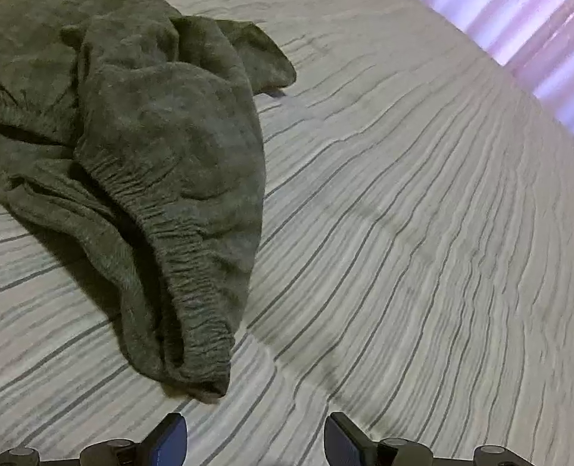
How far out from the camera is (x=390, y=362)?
0.246m

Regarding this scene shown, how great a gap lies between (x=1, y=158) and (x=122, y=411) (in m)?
0.147

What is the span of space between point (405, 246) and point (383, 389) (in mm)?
121

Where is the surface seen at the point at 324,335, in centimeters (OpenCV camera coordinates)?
(2.1, 5.6, 23.8)

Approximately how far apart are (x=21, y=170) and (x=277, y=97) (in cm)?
22.6

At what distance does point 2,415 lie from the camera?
0.415 feet

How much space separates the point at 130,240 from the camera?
0.189m

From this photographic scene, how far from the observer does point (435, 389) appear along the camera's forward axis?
24.9cm

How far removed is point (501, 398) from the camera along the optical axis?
0.897 ft

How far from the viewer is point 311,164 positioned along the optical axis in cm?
32.8

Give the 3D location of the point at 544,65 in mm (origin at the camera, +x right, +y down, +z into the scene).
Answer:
(868, -607, 1246)

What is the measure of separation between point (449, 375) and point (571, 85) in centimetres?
144.1

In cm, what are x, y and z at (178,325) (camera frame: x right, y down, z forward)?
(-4.4, 3.7, 17.2)

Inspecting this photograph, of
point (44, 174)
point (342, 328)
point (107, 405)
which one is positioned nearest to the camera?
point (107, 405)

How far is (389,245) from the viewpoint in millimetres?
311

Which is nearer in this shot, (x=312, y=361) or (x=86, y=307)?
(x=86, y=307)

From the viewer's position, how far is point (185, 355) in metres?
0.169

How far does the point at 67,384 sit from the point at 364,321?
170mm

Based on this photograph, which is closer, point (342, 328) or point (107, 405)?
point (107, 405)

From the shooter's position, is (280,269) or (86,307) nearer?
(86,307)

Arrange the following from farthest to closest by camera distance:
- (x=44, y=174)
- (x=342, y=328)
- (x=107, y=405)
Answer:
(x=342, y=328) → (x=44, y=174) → (x=107, y=405)

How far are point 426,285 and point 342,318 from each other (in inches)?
3.44

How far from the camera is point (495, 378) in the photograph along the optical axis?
28.3 cm
